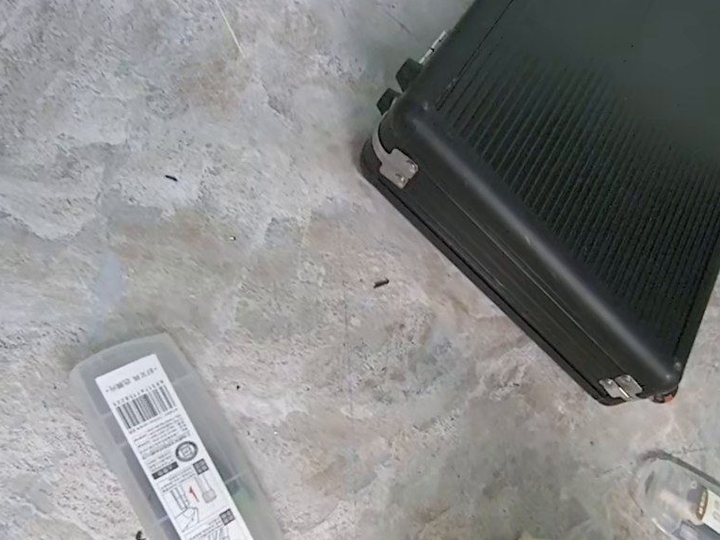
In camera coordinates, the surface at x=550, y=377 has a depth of 14.7 inches.
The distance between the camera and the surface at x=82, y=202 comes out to 12.1 inches.
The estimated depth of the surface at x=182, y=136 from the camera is 13.2 inches.
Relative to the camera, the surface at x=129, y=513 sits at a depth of 10.6 inches.
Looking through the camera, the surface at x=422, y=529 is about 12.2 inches away.
